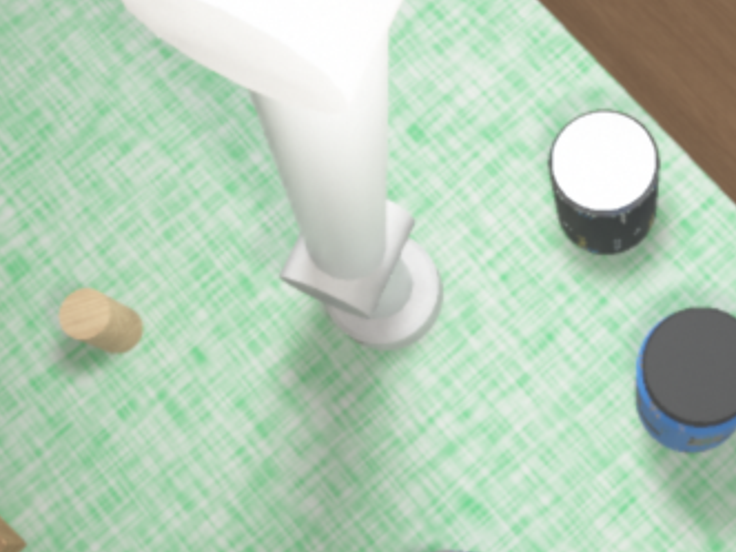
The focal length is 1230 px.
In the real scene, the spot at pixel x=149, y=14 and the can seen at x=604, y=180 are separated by 510mm, point to point.
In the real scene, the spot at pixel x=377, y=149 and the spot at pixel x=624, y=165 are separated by 345mm, point to point.
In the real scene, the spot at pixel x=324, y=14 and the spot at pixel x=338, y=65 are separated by 13mm, point to point.
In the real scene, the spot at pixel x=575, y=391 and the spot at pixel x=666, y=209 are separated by 151mm, point to point.
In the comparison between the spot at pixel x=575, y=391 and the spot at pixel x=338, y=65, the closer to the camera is the spot at pixel x=338, y=65.
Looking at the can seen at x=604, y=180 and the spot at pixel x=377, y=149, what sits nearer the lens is the spot at pixel x=377, y=149.
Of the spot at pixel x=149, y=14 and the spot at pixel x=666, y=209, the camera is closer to the spot at pixel x=149, y=14.
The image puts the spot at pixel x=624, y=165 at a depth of 789mm.
